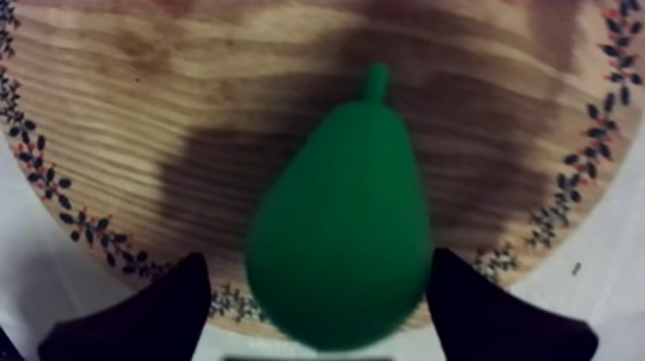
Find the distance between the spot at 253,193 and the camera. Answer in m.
0.146
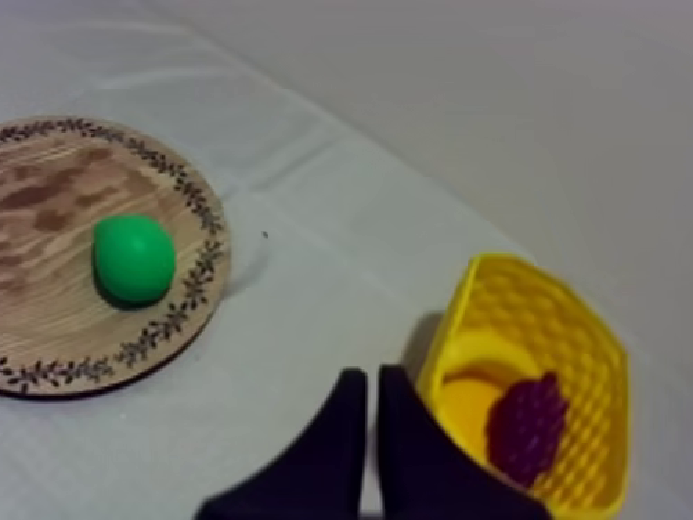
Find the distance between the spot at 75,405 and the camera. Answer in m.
0.318
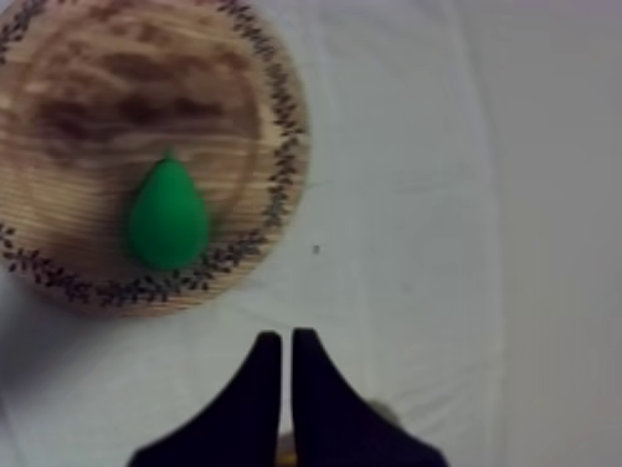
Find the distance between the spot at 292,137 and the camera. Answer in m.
0.410
